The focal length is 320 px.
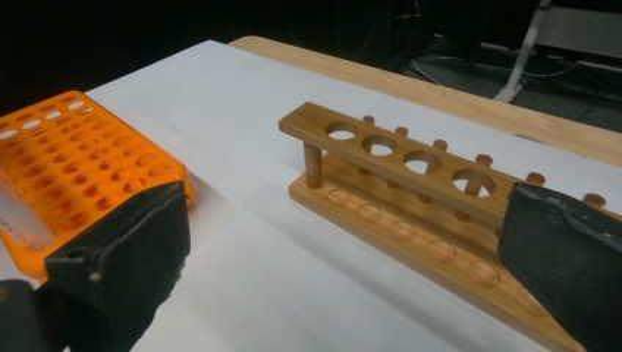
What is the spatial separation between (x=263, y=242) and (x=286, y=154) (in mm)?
113

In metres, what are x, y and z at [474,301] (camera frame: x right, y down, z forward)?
(0.108, 0.083, 0.210)

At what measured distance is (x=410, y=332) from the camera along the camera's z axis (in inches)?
7.99

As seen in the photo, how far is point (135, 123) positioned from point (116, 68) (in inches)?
32.67

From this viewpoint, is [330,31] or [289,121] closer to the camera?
[289,121]

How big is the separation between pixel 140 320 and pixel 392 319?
18.1 cm

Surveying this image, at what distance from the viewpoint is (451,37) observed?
5.822 ft

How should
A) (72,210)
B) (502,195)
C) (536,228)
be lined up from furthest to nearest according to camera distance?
(72,210) → (502,195) → (536,228)

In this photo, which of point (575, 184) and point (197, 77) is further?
point (197, 77)

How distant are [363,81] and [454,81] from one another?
1.433 m

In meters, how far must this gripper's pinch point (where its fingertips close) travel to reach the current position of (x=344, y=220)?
0.151

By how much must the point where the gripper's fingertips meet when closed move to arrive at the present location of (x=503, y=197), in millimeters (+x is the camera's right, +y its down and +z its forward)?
(94, 5, 57)

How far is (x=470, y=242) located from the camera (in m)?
0.231

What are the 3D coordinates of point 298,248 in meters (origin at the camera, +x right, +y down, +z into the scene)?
(-0.010, 0.058, 0.255)

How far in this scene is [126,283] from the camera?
62mm

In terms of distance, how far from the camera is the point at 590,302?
65 mm

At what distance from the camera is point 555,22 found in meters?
1.313

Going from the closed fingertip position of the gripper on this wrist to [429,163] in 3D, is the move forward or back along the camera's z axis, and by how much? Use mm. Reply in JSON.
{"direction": "forward", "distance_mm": 84}

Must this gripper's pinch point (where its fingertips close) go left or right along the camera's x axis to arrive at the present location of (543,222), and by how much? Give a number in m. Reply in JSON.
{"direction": "right", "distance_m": 0.045}

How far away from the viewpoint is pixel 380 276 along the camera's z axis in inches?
9.16

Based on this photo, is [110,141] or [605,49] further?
[605,49]

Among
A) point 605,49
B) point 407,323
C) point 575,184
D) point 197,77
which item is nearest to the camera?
point 407,323

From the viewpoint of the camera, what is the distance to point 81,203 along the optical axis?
0.239 meters

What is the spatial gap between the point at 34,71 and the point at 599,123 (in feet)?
6.722

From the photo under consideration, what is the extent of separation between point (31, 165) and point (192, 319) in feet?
0.672

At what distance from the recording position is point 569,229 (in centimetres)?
6.8

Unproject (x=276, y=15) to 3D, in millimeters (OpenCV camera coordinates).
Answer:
(-166, -780, 1546)
